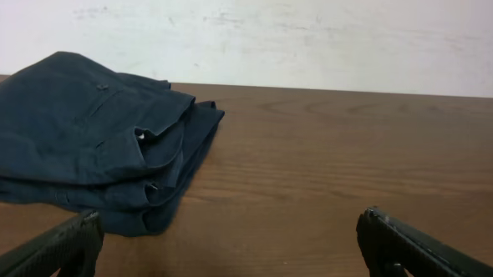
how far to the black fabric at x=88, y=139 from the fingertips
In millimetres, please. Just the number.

252

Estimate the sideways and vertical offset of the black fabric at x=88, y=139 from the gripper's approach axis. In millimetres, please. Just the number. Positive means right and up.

(-155, -69)

